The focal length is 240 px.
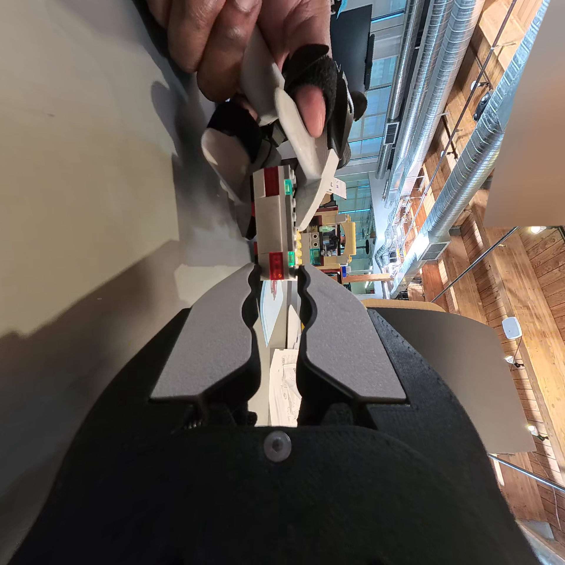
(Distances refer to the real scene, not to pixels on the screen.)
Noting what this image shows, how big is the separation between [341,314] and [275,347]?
0.983ft

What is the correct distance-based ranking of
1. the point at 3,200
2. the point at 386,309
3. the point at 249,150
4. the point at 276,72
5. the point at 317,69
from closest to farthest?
the point at 3,200
the point at 317,69
the point at 276,72
the point at 249,150
the point at 386,309

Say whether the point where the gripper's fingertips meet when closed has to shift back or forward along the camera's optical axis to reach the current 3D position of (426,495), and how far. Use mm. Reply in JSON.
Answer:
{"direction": "back", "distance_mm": 101}

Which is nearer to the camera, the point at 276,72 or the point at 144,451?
the point at 144,451

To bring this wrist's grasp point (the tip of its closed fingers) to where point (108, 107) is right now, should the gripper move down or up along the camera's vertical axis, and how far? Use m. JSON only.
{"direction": "up", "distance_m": 0.071}

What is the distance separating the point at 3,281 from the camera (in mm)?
71

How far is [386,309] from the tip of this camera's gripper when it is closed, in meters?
0.52

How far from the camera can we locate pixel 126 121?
0.386ft

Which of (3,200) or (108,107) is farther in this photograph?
(108,107)

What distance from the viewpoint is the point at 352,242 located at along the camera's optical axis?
9.35 inches

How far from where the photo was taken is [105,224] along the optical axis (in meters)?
0.10

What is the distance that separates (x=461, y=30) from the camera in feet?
10.80

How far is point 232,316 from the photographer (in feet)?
0.30

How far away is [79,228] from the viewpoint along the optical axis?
9.3 cm

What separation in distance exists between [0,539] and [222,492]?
8.0 cm

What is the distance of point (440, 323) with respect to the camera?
584 mm

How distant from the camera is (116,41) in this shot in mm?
114

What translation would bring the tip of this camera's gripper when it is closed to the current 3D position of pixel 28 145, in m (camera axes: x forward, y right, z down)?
(-0.066, -0.083, -0.037)

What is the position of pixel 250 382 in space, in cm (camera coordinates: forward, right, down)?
(7.3, -1.0, 3.1)

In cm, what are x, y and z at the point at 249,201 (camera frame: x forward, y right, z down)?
(17.4, -2.4, -6.0)

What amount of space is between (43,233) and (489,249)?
3.98m

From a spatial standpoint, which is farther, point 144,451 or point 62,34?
point 62,34

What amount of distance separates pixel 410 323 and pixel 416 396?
1.903 ft

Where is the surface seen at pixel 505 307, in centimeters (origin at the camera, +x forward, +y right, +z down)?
(303.9, 286.6, 32.6)

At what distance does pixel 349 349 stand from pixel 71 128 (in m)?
0.13

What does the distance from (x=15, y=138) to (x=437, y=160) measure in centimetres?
631.4

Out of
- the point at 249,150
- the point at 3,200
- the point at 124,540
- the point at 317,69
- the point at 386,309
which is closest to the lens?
the point at 124,540
